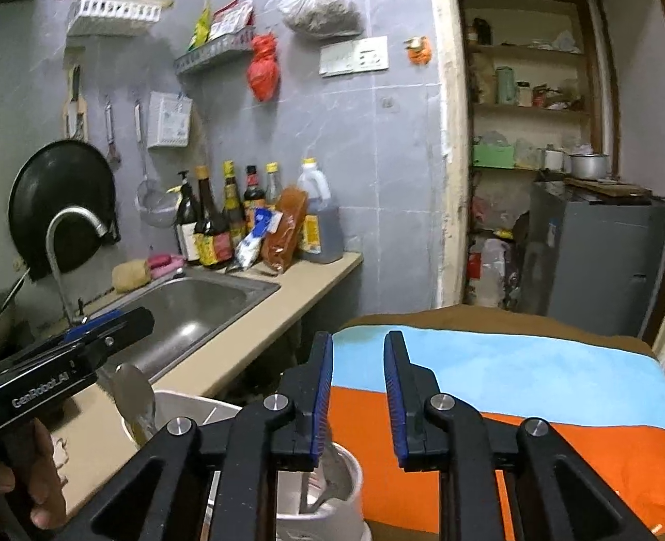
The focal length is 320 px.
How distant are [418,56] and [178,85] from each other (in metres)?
0.713

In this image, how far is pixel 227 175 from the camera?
860mm

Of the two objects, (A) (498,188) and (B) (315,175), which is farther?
(A) (498,188)

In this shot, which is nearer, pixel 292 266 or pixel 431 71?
pixel 431 71

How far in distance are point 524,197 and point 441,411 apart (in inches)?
79.10

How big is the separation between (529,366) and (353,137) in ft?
2.033

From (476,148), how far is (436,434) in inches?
71.71

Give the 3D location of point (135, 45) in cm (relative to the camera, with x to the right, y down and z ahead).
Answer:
(-57.5, -62.4, 59.7)

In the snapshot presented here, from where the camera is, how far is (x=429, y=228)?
72.7 cm

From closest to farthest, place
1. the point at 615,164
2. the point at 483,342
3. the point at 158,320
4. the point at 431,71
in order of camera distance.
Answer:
the point at 483,342 → the point at 431,71 → the point at 158,320 → the point at 615,164

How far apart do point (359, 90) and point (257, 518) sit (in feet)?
2.571

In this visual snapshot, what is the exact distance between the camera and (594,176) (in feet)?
3.114

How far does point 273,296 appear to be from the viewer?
0.645m

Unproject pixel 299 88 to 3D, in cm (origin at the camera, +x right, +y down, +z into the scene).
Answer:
(-9.1, -46.9, 72.7)

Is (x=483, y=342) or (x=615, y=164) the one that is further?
(x=615, y=164)

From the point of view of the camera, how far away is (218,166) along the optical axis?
94.1cm

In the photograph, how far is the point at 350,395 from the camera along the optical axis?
1.186ft

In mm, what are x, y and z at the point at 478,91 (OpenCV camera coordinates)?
(844, -1051, 1511)

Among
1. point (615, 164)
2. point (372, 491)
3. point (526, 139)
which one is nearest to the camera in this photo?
point (372, 491)

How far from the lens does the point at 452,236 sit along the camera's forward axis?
0.716 meters

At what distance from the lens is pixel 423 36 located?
0.549 meters

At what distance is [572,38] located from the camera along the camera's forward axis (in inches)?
42.50

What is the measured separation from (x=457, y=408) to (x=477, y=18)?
2.189 metres
